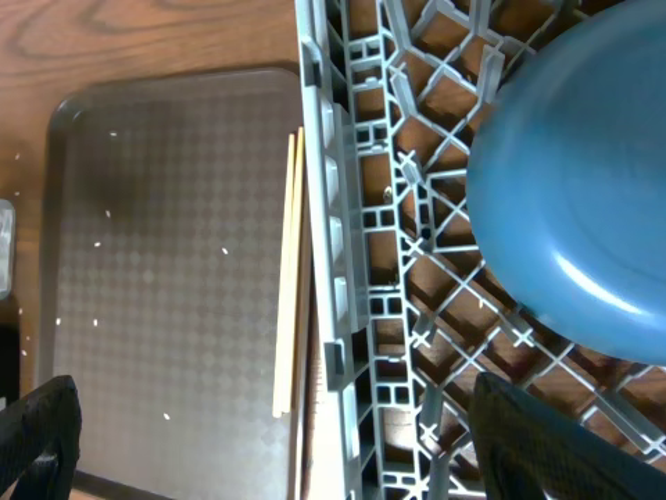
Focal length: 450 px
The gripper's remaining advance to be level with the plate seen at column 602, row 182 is 135 millimeters.
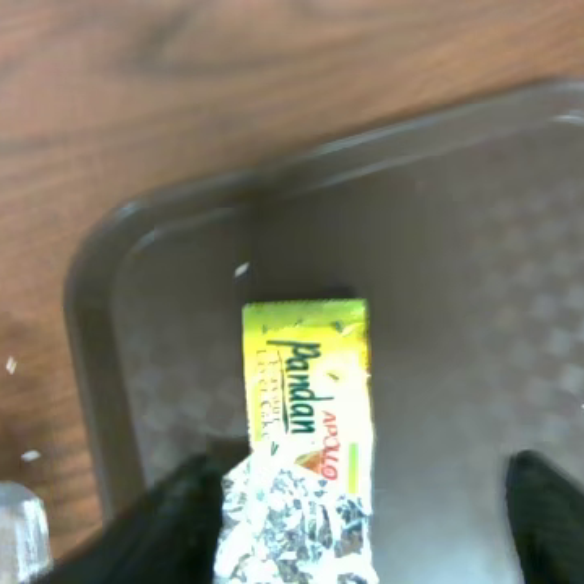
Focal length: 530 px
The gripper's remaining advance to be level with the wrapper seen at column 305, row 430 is 99 millimeters.
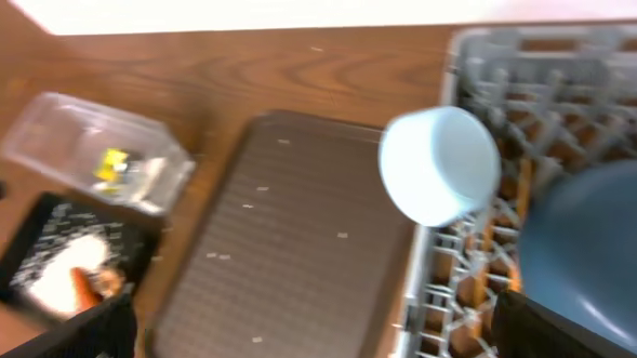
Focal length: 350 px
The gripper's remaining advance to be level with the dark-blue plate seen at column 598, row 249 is 166 millimeters.
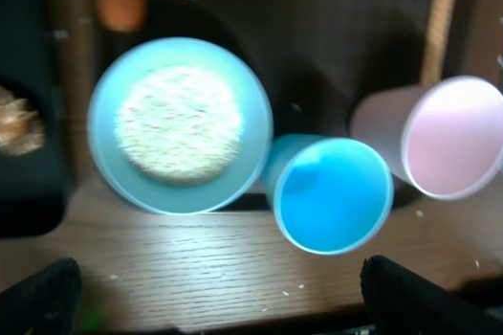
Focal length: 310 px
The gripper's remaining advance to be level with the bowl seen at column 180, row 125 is 160 millimeters.
